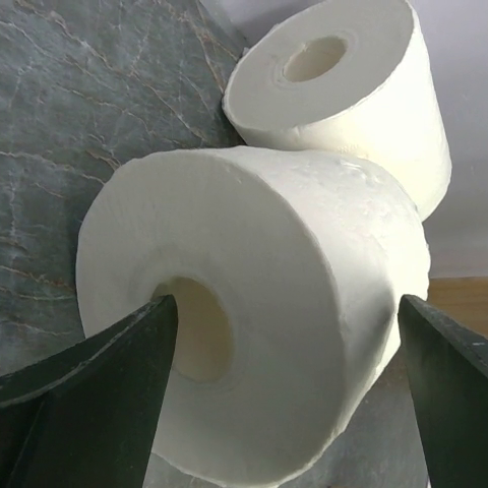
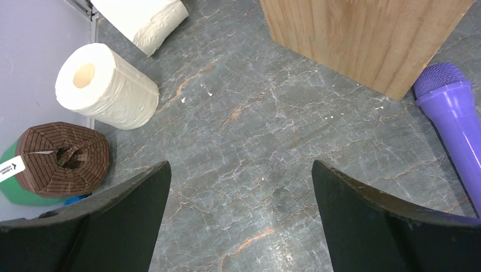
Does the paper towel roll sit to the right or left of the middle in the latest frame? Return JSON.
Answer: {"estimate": "left"}
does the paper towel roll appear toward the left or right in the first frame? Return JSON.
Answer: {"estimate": "right"}
